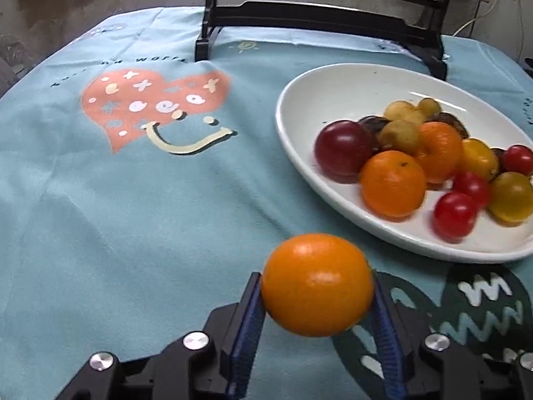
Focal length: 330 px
- nearer of the white plate and the orange fruit at (316,287): the orange fruit
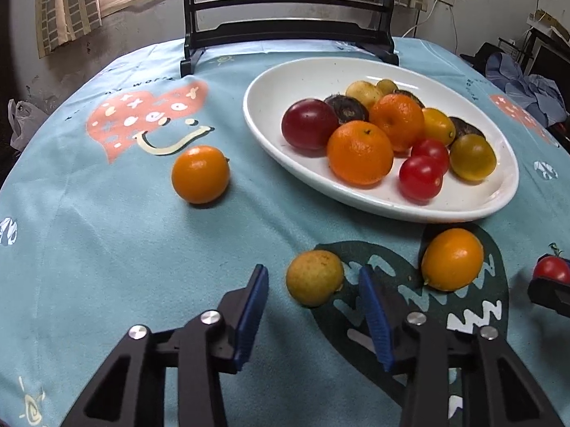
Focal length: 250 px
- nearer of the yellow-green fruit at (316,274) and the tangerine at (359,149): the yellow-green fruit
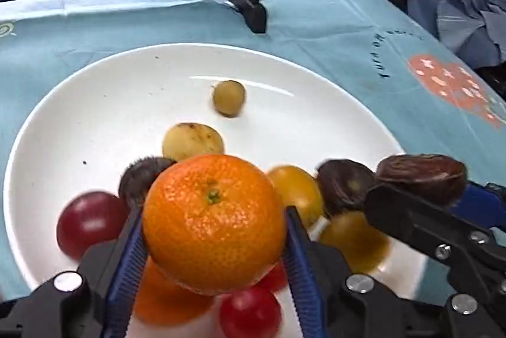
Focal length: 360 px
- nearer of the red tomato at (96,216) and the small orange fruit at (214,214): the small orange fruit
